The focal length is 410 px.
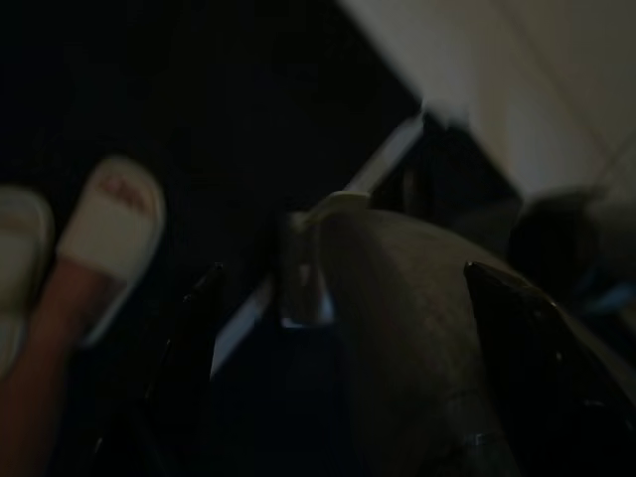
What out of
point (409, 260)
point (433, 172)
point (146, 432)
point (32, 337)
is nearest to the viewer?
point (146, 432)

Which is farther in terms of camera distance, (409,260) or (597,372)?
(409,260)

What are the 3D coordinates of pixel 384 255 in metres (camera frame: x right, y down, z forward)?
(0.025, 0.007, 0.165)

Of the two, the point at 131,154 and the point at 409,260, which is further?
the point at 131,154

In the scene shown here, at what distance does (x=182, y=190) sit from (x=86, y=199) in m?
0.10

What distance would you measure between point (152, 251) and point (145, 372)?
399 mm

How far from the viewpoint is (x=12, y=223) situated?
40.4 cm

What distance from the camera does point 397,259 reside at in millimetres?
158

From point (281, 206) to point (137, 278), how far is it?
182mm

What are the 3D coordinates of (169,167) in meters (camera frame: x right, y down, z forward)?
(-0.175, -0.081, 0.466)

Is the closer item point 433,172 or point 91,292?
point 91,292

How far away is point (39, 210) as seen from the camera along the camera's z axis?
1.374 feet

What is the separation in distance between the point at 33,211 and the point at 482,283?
46.3 cm

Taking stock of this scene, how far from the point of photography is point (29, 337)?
15.20 inches

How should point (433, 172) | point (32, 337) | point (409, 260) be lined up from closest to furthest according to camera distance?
point (409, 260)
point (32, 337)
point (433, 172)

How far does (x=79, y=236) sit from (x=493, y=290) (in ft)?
1.39

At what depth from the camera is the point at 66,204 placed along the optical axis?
17.44 inches

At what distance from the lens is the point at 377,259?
165 millimetres

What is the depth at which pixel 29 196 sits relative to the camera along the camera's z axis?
418 mm

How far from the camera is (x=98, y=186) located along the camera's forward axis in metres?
0.42

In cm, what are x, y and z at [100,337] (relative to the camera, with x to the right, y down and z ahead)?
(-25.6, 11.6, 46.7)

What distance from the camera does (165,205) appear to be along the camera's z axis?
1.541 feet

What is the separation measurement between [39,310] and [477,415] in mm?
436
